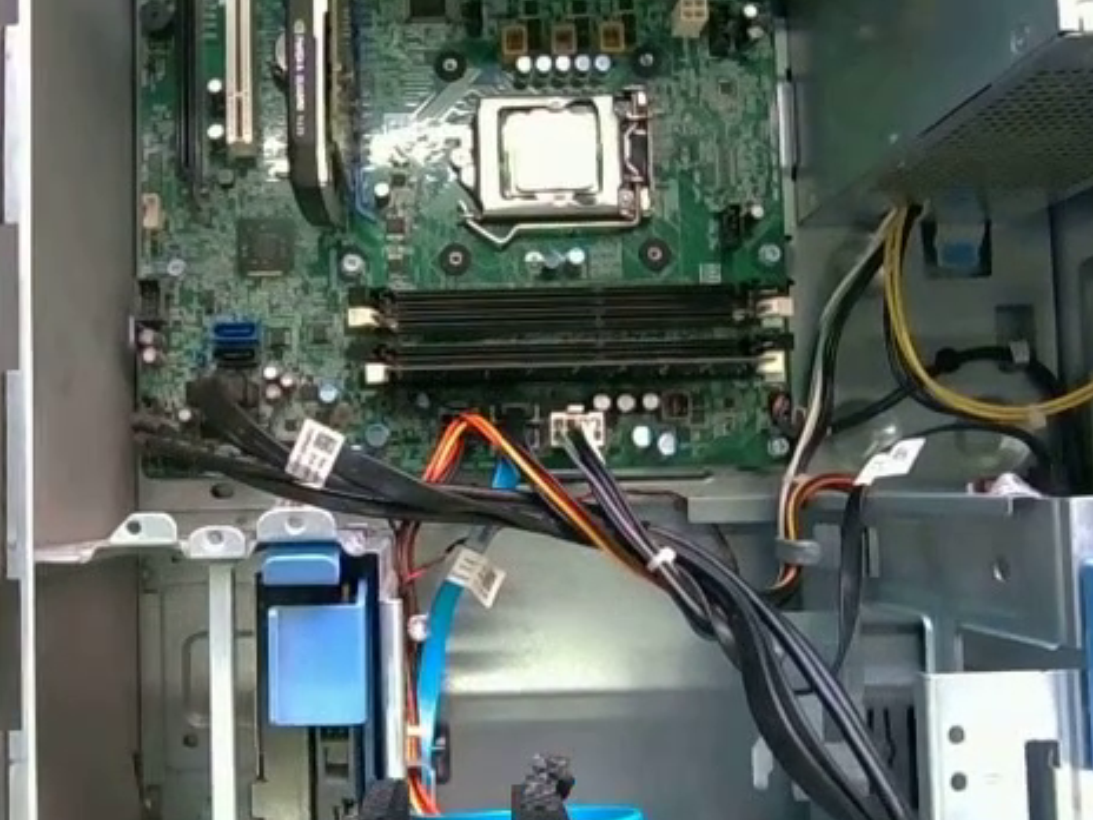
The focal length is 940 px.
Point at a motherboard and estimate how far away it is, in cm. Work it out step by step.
Position in the image: (462, 140)
Edge pixels: (142, 176), (780, 176)
Apparent size = 780 - 142 = 638 px
True size ~ 24.1 cm
Distance from the camera = focal length * true size / apparent size = 940 * 24.1 / 638 = 35.5 cm
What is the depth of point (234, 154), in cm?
34.9
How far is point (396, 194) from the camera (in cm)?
35.1
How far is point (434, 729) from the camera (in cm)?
29.3
